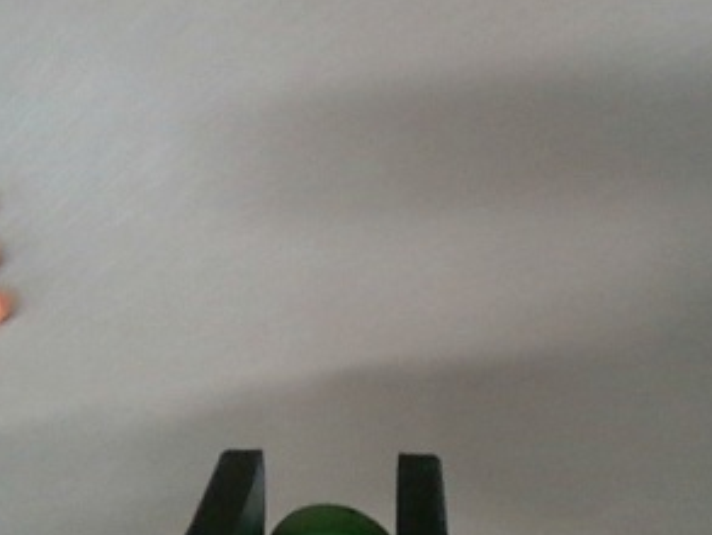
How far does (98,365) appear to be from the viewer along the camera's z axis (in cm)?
22.3

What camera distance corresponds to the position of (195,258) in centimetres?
21.9

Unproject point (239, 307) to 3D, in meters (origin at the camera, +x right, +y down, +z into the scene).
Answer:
(-0.027, 0.009, 0.221)

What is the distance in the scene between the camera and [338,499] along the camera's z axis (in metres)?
0.228

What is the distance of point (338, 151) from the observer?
0.705 feet

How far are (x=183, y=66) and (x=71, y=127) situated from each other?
0.095ft

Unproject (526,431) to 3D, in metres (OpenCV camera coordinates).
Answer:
(0.040, 0.038, 0.225)

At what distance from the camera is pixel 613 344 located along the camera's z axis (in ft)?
0.726

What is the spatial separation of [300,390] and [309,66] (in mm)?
75

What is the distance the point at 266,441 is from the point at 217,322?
3.0cm

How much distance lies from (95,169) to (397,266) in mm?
73

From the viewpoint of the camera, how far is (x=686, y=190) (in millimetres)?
216

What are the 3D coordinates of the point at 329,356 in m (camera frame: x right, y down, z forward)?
(-0.006, 0.020, 0.222)

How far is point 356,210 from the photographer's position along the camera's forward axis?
0.217 metres

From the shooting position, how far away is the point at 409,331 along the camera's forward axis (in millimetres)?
221

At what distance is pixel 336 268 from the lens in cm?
21.9

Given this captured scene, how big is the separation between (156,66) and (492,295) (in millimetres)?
93
